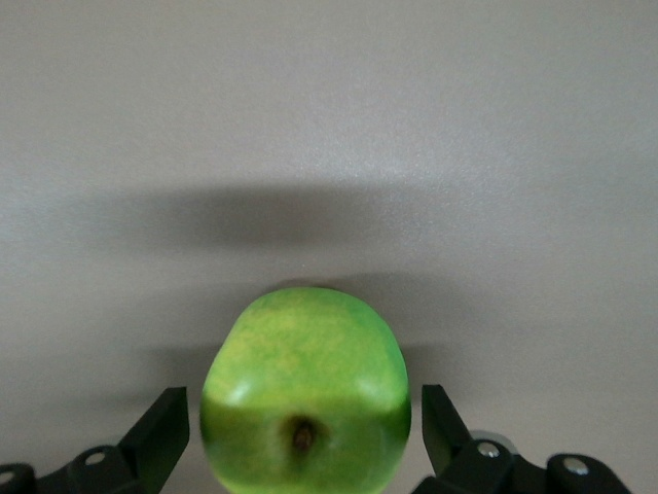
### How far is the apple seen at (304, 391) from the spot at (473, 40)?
As the crow flies, the apple seen at (304, 391) to the spot at (473, 40) is 16.4 cm.

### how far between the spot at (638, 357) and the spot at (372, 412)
From the spot at (638, 357) to the spot at (372, 412) it is 15.1 cm.

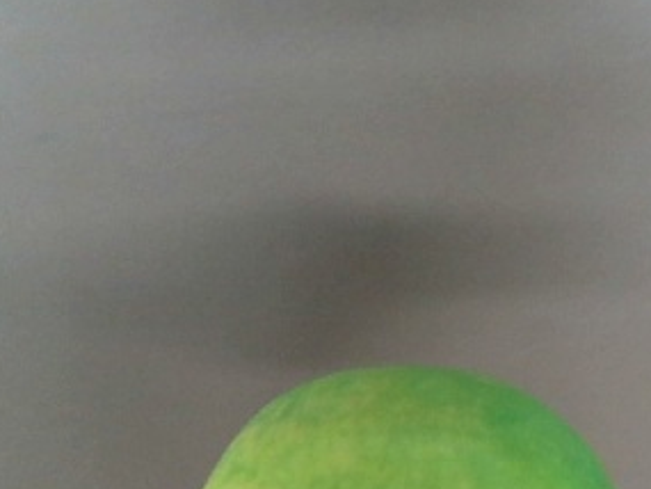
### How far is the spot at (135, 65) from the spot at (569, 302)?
As the crow flies, the spot at (135, 65) to the spot at (569, 302) is 19.8 cm.

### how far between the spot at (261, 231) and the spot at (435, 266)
From the spot at (261, 231) to the spot at (435, 266) it is 7.3 cm.

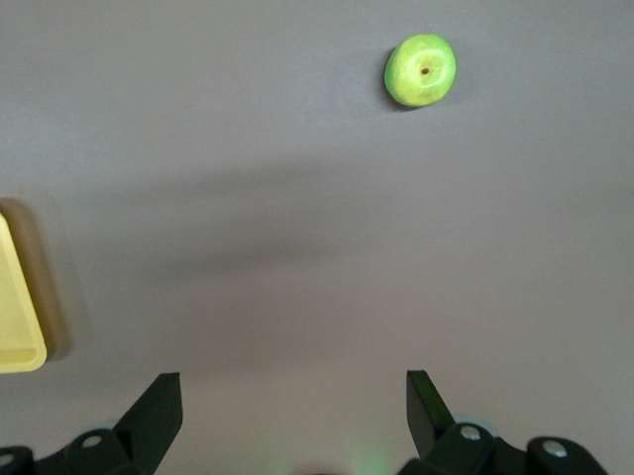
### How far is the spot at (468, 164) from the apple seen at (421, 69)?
As the crow flies, the spot at (468, 164) to the apple seen at (421, 69) is 15.4 cm.

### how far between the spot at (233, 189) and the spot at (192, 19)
From the spot at (233, 189) to the spot at (192, 19) it is 21.6 cm.

